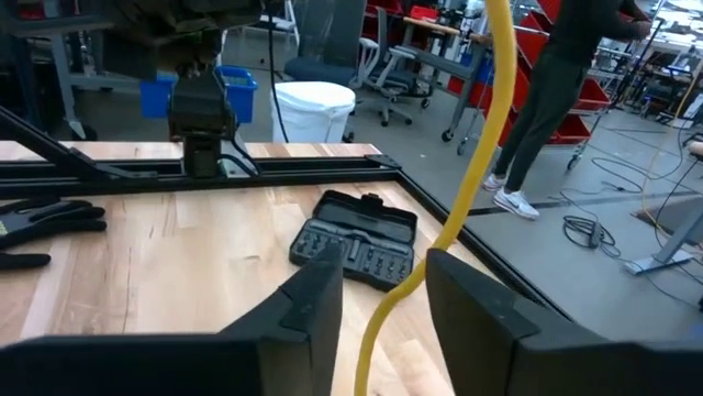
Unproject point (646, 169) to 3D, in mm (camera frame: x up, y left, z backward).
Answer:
(323, -3171, -3822)

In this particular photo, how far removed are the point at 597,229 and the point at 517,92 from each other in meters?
1.163

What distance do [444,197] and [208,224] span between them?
2102 millimetres

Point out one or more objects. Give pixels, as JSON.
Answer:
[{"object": "cord", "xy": [482, 143]}]

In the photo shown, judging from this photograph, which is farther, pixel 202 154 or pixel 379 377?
pixel 202 154

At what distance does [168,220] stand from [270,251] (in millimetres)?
147

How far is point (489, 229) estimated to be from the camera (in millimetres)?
2175

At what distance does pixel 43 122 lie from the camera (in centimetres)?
194.0

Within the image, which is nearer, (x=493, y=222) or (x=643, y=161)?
(x=493, y=222)

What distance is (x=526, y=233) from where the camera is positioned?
2219 mm

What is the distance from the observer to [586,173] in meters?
3.453

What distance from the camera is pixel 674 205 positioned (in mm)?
2901

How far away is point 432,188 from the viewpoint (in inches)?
98.80

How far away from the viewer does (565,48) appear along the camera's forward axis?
6.924 ft

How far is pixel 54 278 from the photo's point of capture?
0.363 meters

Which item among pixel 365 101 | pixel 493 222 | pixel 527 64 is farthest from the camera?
pixel 365 101

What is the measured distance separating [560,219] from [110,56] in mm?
2769

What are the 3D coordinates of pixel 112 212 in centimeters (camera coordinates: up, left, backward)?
(-1.7, 31.9, -46.8)
